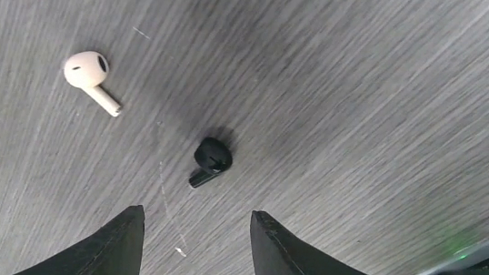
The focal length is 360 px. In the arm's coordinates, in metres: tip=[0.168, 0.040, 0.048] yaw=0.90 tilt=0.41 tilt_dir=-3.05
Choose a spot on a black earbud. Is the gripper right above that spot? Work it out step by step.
Black earbud: pixel (214, 157)
Going straight down, the gripper lands at: (213, 180)
Error right in the image ~ 0.001 m
Error up in the image ~ 0.016 m
Image right, in the arm's axes = (cos(yaw), sin(yaw)) = (cos(0.90), sin(0.90)) = (0.622, 0.783)
Image up, in the arm's axes = (-sin(yaw), cos(yaw)) = (-0.783, 0.622)
Move = error right * image right + error up * image up = 0.001 * (0.622, 0.783) + 0.016 * (-0.783, 0.622) = (-0.012, 0.011) m
Goal = tip + move = (0.168, 0.040) + (-0.012, 0.011) = (0.156, 0.051) m
Distance to move = sqrt((-0.012)**2 + 0.011**2) = 0.016 m
Lined up (within 0.02 m)? 0.016 < 0.02, so yes
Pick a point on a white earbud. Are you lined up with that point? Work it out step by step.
White earbud: pixel (86, 69)
Going straight down, the gripper lands at: (213, 180)
Error right in the image ~ -0.054 m
Error up in the image ~ 0.052 m
Image right, in the arm's axes = (cos(yaw), sin(yaw)) = (cos(0.90), sin(0.90)) = (0.622, 0.783)
Image up, in the arm's axes = (-sin(yaw), cos(yaw)) = (-0.783, 0.622)
Move = error right * image right + error up * image up = -0.054 * (0.622, 0.783) + 0.052 * (-0.783, 0.622) = (-0.074, -0.010) m
Goal = tip + move = (0.168, 0.040) + (-0.074, -0.010) = (0.094, 0.030) m
Distance to move = sqrt((-0.074)**2 + (-0.010)**2) = 0.075 m
Lined up (within 0.02 m)? 0.075 >= 0.02, so no
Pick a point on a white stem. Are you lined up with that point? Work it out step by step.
White stem: pixel (96, 93)
Going straight down, the gripper lands at: (213, 180)
Error right in the image ~ -0.055 m
Error up in the image ~ 0.039 m
Image right, in the arm's axes = (cos(yaw), sin(yaw)) = (cos(0.90), sin(0.90)) = (0.622, 0.783)
Image up, in the arm's axes = (-sin(yaw), cos(yaw)) = (-0.783, 0.622)
Move = error right * image right + error up * image up = -0.055 * (0.622, 0.783) + 0.039 * (-0.783, 0.622) = (-0.065, -0.019) m
Goal = tip + move = (0.168, 0.040) + (-0.065, -0.019) = (0.103, 0.021) m
Distance to move = sqrt((-0.065)**2 + (-0.019)**2) = 0.068 m
Lined up (within 0.02 m)? 0.068 >= 0.02, so no
